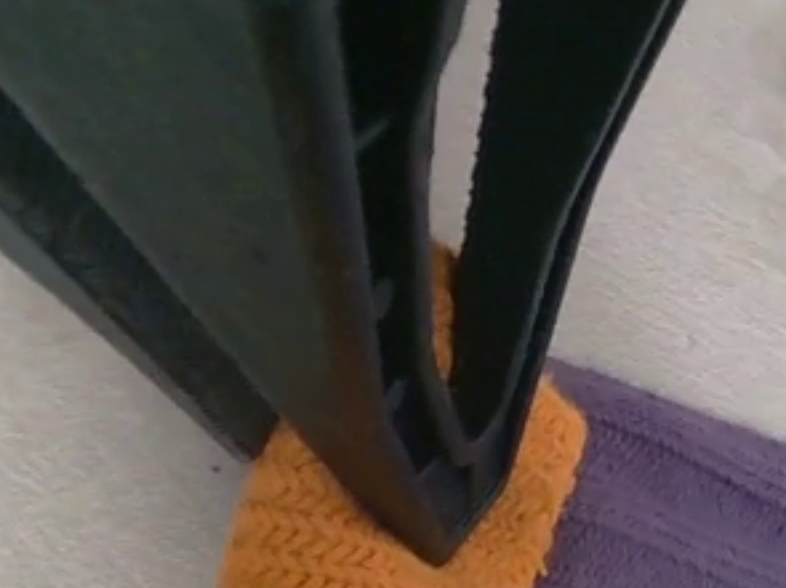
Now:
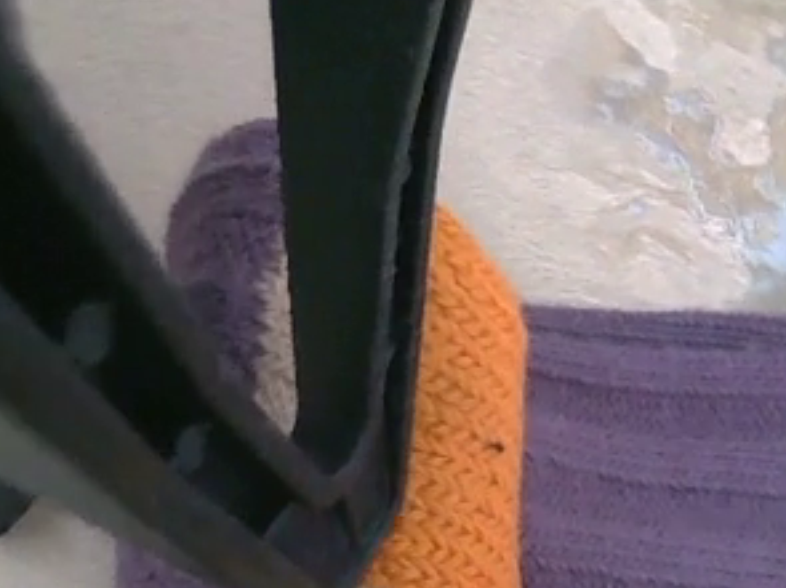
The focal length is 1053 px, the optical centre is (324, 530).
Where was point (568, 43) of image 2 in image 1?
[776, 15]
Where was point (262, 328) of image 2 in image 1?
moved
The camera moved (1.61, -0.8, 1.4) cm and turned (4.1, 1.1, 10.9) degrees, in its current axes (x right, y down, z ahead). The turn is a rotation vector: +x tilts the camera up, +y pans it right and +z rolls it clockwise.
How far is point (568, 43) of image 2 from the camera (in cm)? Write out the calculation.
Same point in image 1: (776, 15)
Lens distortion: small
Corrected for the turn = (776, 15) rotated by (-4.1, -1.1, -10.9) degrees = (644, 38)
Shift in x = 644 − 568 = 76 px
Pixels from centre = 644 − 324 = 320 px
Depth = (focal length × move right − pixels from centre × move ahead) / shift = (1053 × 1.61 − 320 × 1.4) / 76 = (1695.33 − 448) / 76 = 1247.33 / 76 = 16.4 cm
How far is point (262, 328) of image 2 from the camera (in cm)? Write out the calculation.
Same point in image 1: it moved, so can't triangulate
Estimated depth ≈ 9.4 cm
